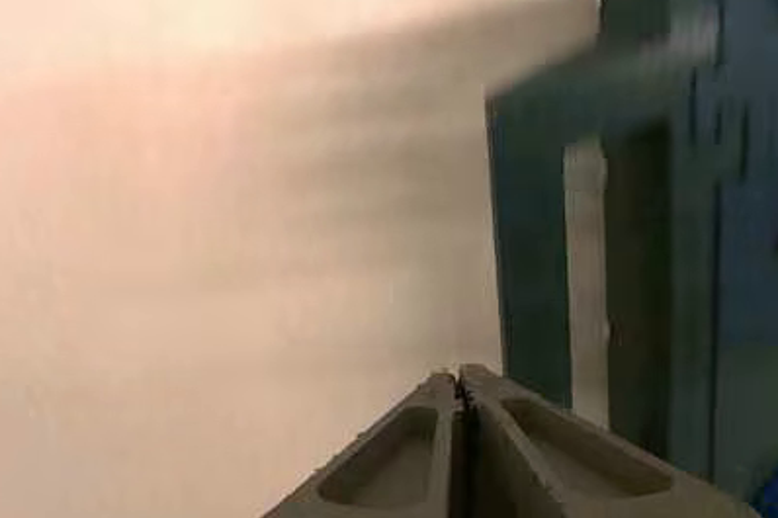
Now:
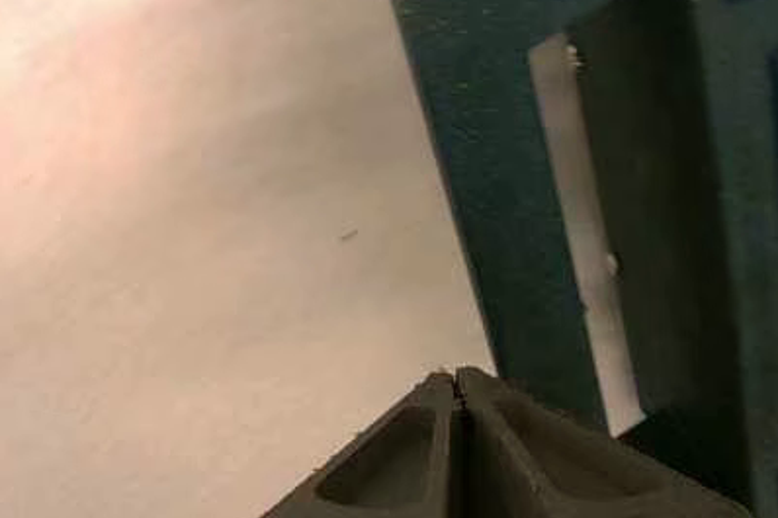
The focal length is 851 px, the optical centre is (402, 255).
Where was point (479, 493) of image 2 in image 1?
on the gripper
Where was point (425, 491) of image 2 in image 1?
on the gripper
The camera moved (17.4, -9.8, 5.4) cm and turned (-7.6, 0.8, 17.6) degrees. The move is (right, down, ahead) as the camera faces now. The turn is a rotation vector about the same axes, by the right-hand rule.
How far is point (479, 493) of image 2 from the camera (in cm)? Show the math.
Match in image 1: it moves with the camera, so can't triangulate
Estimated depth ≈ 12.2 cm
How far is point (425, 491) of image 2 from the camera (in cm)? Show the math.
Match in image 1: it moves with the camera, so can't triangulate
Estimated depth ≈ 9.2 cm
